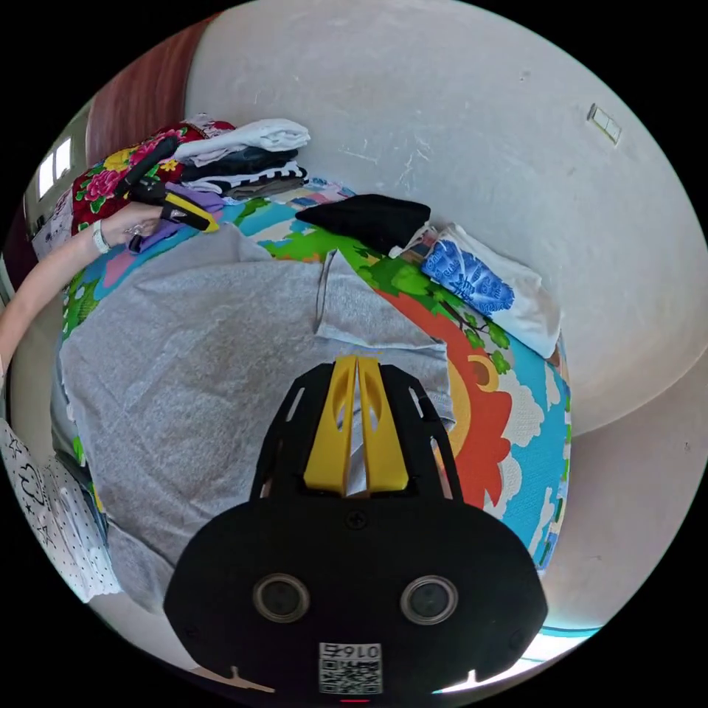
Q1. Which would the camera see as farther away: point <359, 194> or point <511, 516>?
1) point <511, 516>
2) point <359, 194>
A1. 2

Q2. Give me the depth of point <198, 250>.
1) 66.4 cm
2) 33.5 cm
A2. 2

Q3. Point <198, 250> is how far from point <273, 189>?
1) 40.1 cm
2) 67.8 cm
A3. 1

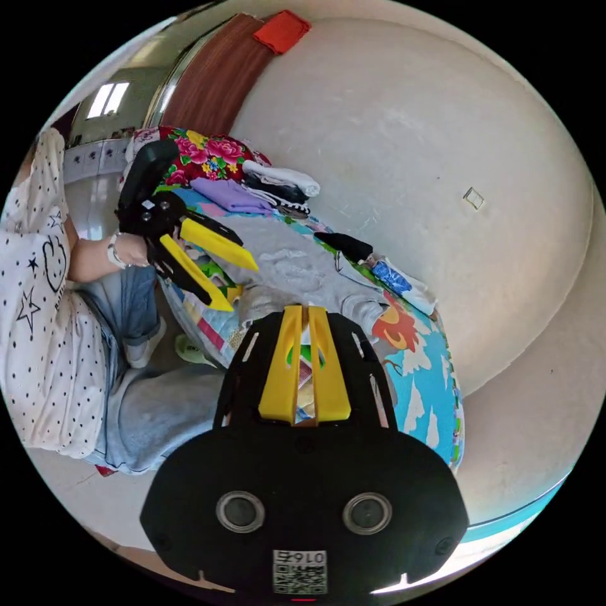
Q4. Which would the camera see as farther away: point <334, 379> or point <413, 168>?
1) point <334, 379>
2) point <413, 168>
A4. 2

Q5. Give me the depth of point <367, 266>.
1) 176.7 cm
2) 343.1 cm
3) 666.3 cm
4) 91.0 cm
A5. 4

Q6. Point <334, 175> is how far from point <334, 379>?
1) 131.9 cm
2) 233.0 cm
3) 42.3 cm
4) 74.7 cm
A6. 1

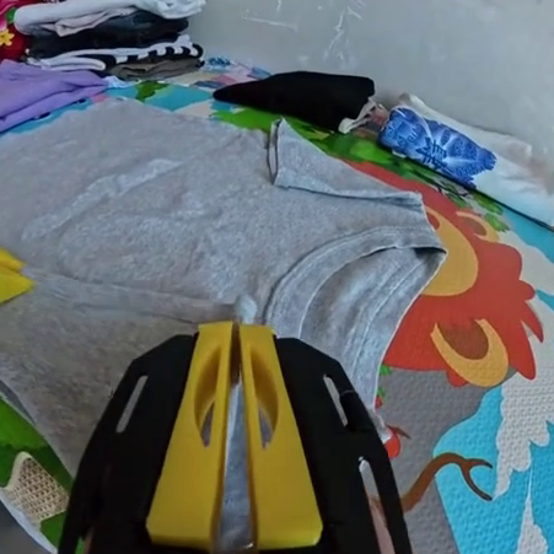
Q7. Which would the camera see as farther away: point <132, 270> or point <429, 530>?
1) point <132, 270>
2) point <429, 530>
A7. 1

Q8. Give me the depth of point <236, 26>.
1) 88.4 cm
2) 53.5 cm
A8. 1

Q9. Point <236, 26> is how far from point <351, 269>?
1) 62.2 cm
2) 93.9 cm
A9. 2

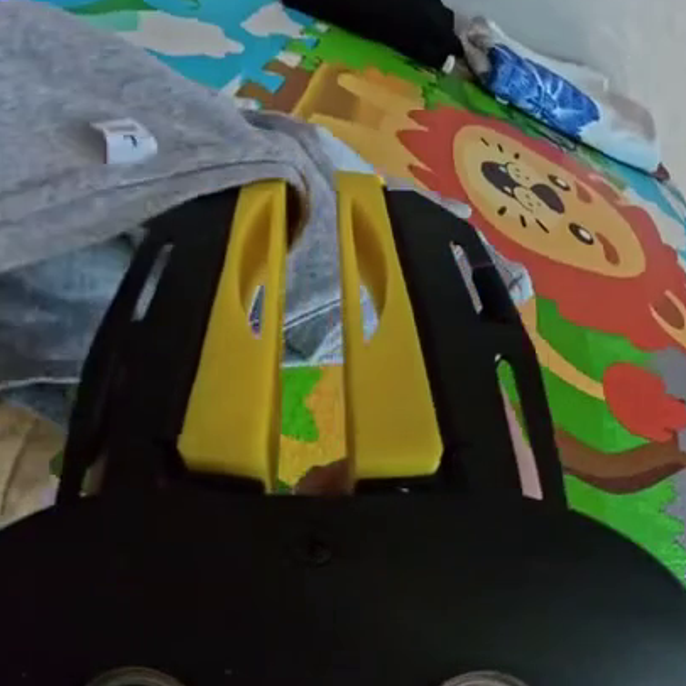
Q10. Which would the camera see as farther away: point <544, 149> or point <220, 364>?
1) point <544, 149>
2) point <220, 364>
A10. 1

Q11. Give me the depth of point <661, 352>.
1) 56.4 cm
2) 121.1 cm
3) 38.5 cm
4) 82.6 cm
A11. 3

Q12. Point <647, 304> is how far from point <472, 436>?
1) 45.7 cm
2) 94.4 cm
3) 22.1 cm
A12. 1

